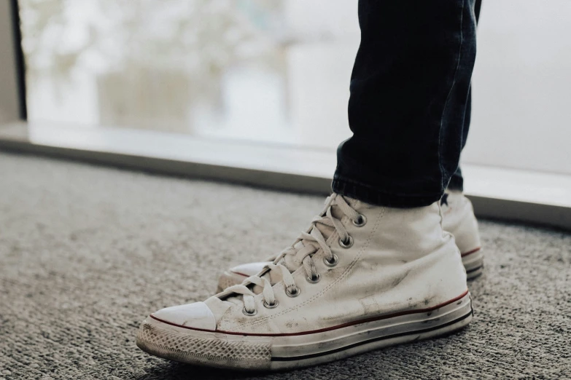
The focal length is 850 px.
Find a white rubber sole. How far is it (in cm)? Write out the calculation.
Position in the image: (303, 341)
Edge pixels: (139, 346), (472, 317)
Size in the image = √((472 - 139)² + (346 - 317)²) = 334 px
Real size ≈ 27.7 cm
Distance = focal length × real size / size in the image = 850 × 27.7 / 334 = 70.5 cm
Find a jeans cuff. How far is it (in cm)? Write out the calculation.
Position in the image: (381, 196)
Edge pixels: (331, 187), (437, 200)
Size in the image = √((437 - 331)² + (200 - 187)²) = 107 px
Real size ≈ 9.1 cm
Distance = focal length × real size / size in the image = 850 × 9.1 / 107 = 72.3 cm
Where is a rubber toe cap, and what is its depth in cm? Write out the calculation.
Position in the image: (188, 316)
Edge pixels: (152, 313), (215, 318)
Size in the image = √((215 - 152)² + (318 - 313)²) = 63 px
Real size ≈ 5.2 cm
Distance = focal length × real size / size in the image = 850 × 5.2 / 63 = 70.2 cm
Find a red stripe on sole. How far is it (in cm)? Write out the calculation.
Position in the image: (327, 328)
Edge pixels: (152, 317), (467, 293)
Size in the image = √((467 - 152)² + (317 - 293)²) = 316 px
Real size ≈ 27.2 cm
Distance = focal length × real size / size in the image = 850 × 27.2 / 316 = 73.2 cm
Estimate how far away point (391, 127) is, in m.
0.706
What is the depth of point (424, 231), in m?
0.739
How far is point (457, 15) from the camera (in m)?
0.680
